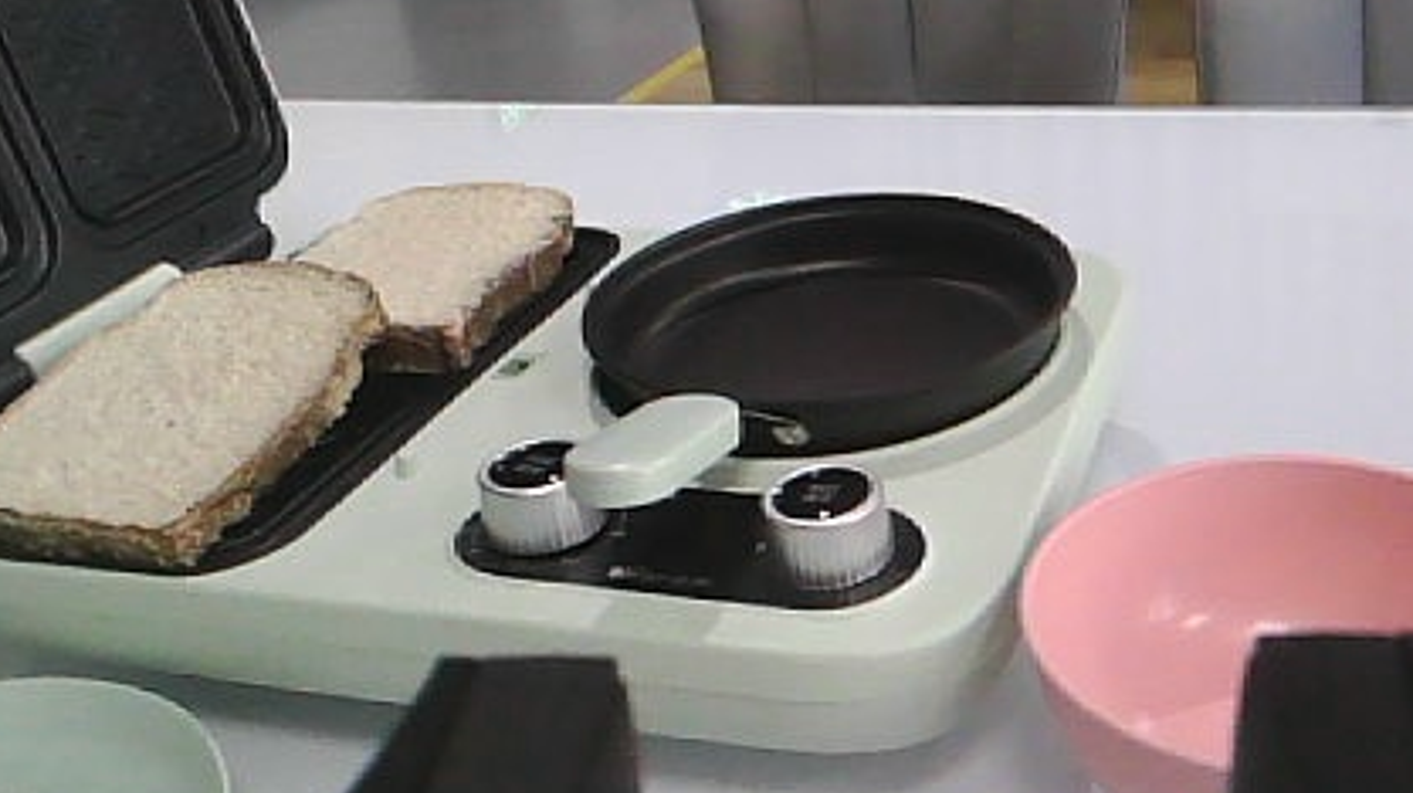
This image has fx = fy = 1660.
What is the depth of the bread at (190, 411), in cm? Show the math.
Actual size: about 13.6 cm
Edges: (10, 555), (358, 279)
Size in pixels = sqrt((358 - 10)^2 + (555 - 279)^2) = 444 px
Distance = focal length * actual size / size in pixels = 1660 * 13.6 / 444 = 50.8 cm
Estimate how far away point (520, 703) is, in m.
0.106
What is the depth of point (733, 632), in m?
0.417
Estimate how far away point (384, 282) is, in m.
0.606
